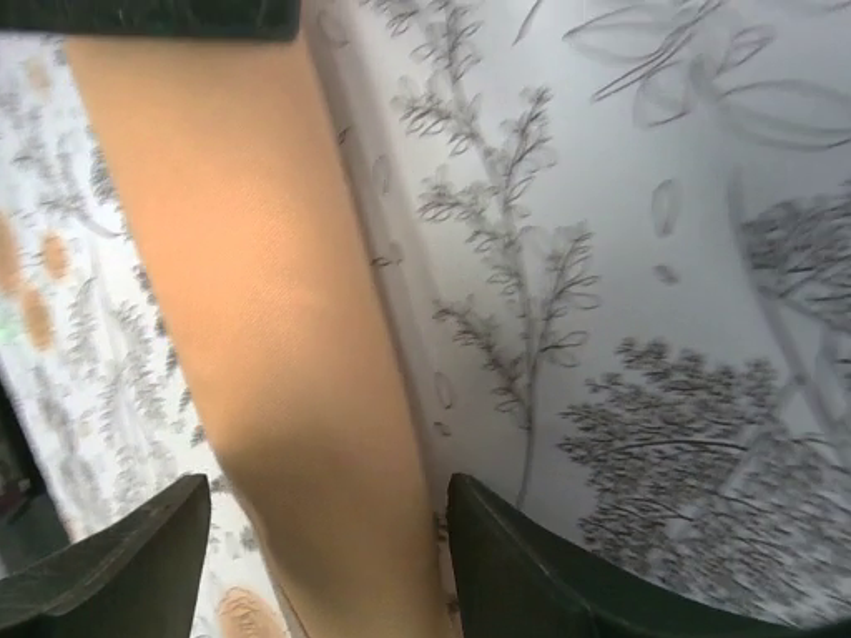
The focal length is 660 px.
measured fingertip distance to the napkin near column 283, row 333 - 0.037 m.
